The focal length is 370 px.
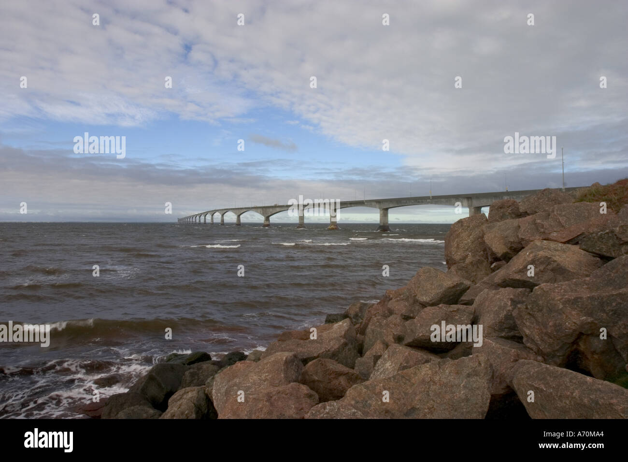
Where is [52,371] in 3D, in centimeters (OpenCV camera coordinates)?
(-664, 358, 930)

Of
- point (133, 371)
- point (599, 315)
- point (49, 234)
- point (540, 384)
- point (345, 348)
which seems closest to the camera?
point (540, 384)

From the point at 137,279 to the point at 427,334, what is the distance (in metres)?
19.8

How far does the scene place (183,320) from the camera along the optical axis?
13.5m

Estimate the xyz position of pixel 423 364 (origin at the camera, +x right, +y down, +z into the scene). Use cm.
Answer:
(144, 175, 481)

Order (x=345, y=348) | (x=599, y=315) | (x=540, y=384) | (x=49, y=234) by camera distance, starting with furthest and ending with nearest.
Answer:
(x=49, y=234)
(x=345, y=348)
(x=599, y=315)
(x=540, y=384)

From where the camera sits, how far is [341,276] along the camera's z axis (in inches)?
887

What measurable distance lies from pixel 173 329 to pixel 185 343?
1469 millimetres

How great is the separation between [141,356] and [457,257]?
9400 mm

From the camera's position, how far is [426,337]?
6152mm

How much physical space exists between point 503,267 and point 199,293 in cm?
1418

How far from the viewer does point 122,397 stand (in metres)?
6.86

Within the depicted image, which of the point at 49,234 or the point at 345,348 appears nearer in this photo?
the point at 345,348

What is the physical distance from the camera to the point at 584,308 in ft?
15.6

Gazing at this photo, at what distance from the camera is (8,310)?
14.8 metres

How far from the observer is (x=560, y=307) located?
4.89 meters

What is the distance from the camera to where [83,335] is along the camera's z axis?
1212 centimetres

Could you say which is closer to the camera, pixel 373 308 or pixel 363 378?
pixel 363 378

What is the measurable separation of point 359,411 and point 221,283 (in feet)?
56.0

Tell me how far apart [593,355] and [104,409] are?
26.6 ft

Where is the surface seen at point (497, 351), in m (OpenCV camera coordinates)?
(2.56, 1.68, 5.10)

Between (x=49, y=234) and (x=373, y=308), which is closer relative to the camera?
(x=373, y=308)

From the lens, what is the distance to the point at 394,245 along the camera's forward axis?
159 feet
